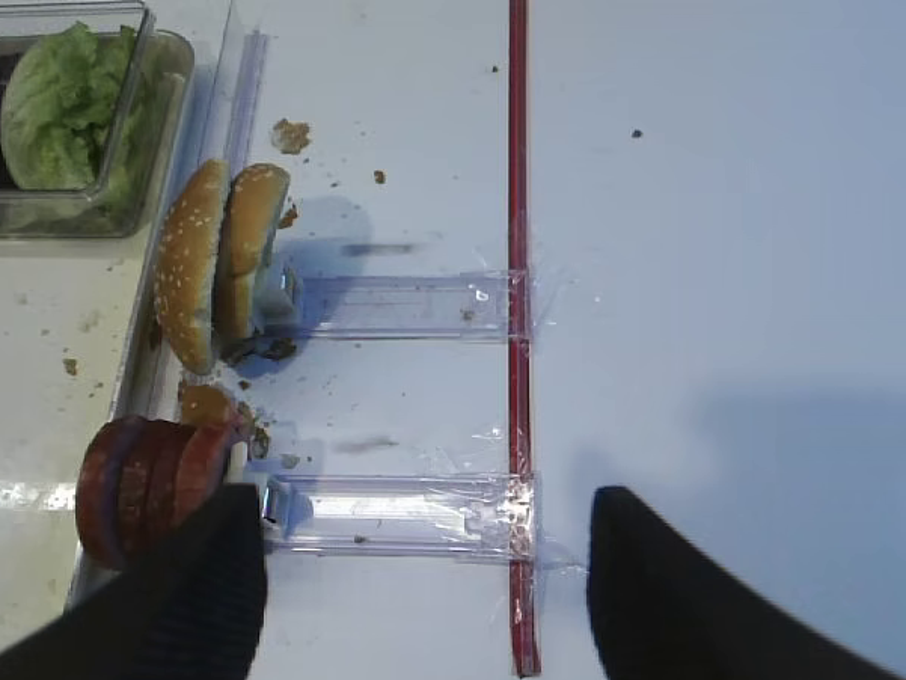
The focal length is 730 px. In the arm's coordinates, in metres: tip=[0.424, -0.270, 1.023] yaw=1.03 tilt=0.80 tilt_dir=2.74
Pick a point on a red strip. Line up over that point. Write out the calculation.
Red strip: pixel (514, 302)
Where the gripper would land: (492, 615)
Offset right in the image ≈ 0.016 m
Offset up in the image ≈ 0.153 m
Image right, in the arm's axes = (cos(yaw), sin(yaw)) = (cos(1.03), sin(1.03)) = (0.515, 0.857)
Image up, in the arm's axes = (-sin(yaw), cos(yaw)) = (-0.857, 0.515)
Move = offset right × image right + offset up × image up = 0.016 × (0.515, 0.857) + 0.153 × (-0.857, 0.515) = (-0.123, 0.093) m
Target = tip + move = (0.424, -0.270) + (-0.123, 0.093) = (0.301, -0.177) m
Distance to move = √((-0.123)² + 0.093²) = 0.154 m
Lined up to begin with (within 0.02 m)? 0.154 ≥ 0.02, so no
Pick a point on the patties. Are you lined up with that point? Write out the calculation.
Patties: pixel (145, 486)
Where the gripper would land: (492, 615)
Offset right in the image ≈ -0.134 m
Offset up in the image ≈ 0.045 m
Image right, in the arm's axes = (cos(yaw), sin(yaw)) = (cos(1.03), sin(1.03)) = (0.515, 0.857)
Image up, in the arm's axes = (-sin(yaw), cos(yaw)) = (-0.857, 0.515)
Move = offset right × image right + offset up × image up = -0.134 × (0.515, 0.857) + 0.045 × (-0.857, 0.515) = (-0.108, -0.092) m
Target = tip + move = (0.424, -0.270) + (-0.108, -0.092) = (0.316, -0.362) m
Distance to move = √((-0.108)² + (-0.092)²) = 0.142 m
Lined up (within 0.02 m)? 0.142 ≥ 0.02, so no
